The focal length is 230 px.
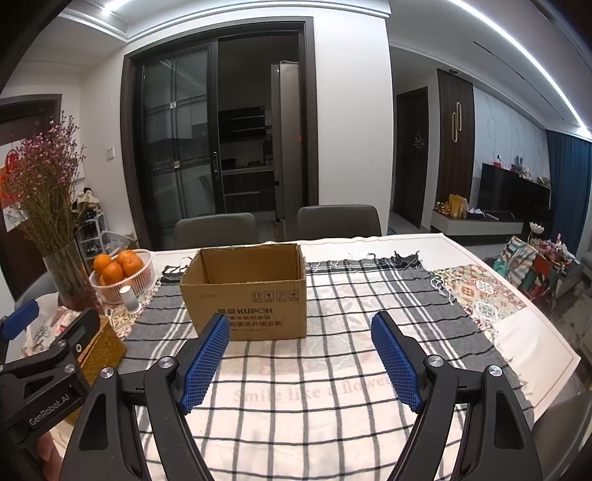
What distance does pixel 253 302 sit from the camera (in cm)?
38.6

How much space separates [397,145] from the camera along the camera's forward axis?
10.954 feet

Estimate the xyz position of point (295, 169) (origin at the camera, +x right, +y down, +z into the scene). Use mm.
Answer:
(-33, -686, 1740)

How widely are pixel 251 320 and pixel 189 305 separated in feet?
0.394

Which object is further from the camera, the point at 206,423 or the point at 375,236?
the point at 375,236

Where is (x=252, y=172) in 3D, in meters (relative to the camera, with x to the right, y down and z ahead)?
(-0.715, -1.268, 3.294)

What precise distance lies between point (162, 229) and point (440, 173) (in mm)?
3127

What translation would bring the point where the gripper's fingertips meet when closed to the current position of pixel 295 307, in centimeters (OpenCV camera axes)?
(-0.8, 5.6, 26.9)

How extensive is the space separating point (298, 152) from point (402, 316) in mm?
1555

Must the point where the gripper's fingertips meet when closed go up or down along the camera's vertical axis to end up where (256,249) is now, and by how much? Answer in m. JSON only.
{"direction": "up", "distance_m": 0.047}

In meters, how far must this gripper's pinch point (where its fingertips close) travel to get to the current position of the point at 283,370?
0.301

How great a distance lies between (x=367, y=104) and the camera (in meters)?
1.338

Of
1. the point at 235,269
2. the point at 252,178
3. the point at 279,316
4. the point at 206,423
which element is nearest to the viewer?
the point at 206,423

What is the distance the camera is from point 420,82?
7.115 ft

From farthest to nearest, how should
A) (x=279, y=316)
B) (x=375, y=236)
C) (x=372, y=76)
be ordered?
(x=372, y=76)
(x=375, y=236)
(x=279, y=316)

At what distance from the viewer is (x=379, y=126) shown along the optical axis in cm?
141.8

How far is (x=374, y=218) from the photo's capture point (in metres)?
0.951

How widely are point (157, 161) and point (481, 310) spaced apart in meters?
2.122

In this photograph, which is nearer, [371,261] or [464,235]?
[371,261]

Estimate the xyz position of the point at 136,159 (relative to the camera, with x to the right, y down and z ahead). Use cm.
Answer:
(-133.7, -78.5, 140.0)

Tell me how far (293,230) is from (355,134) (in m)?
0.960

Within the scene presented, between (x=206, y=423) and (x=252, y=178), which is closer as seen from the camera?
(x=206, y=423)

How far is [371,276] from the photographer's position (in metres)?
0.642

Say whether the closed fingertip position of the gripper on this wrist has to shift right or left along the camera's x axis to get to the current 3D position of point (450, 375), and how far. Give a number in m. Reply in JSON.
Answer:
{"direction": "right", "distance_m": 0.055}

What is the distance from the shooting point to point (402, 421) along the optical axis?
0.260 m

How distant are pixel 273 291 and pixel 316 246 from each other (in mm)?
484

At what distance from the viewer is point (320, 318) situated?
49.7cm
